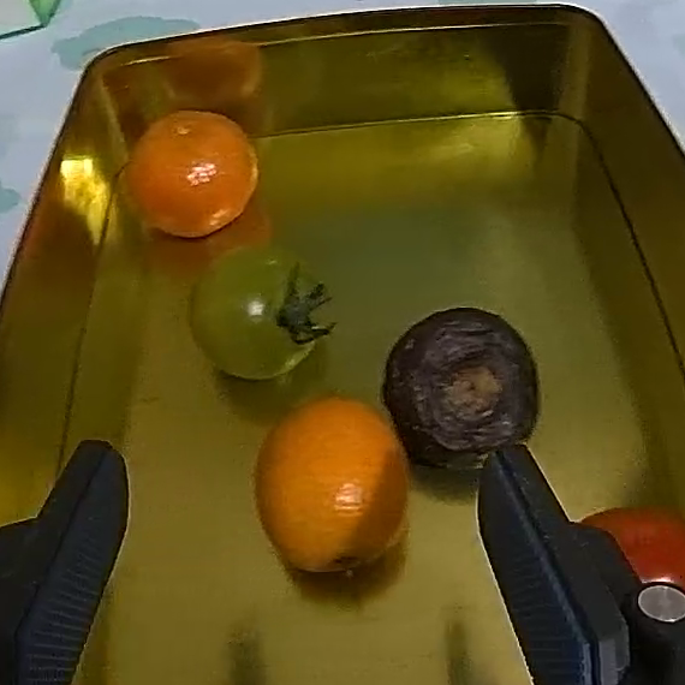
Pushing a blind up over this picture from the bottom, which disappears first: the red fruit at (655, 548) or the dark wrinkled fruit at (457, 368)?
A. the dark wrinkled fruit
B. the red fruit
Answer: B
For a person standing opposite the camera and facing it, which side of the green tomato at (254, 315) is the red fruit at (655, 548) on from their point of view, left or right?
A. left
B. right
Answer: A
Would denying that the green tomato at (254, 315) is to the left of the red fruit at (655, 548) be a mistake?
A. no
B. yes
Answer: B
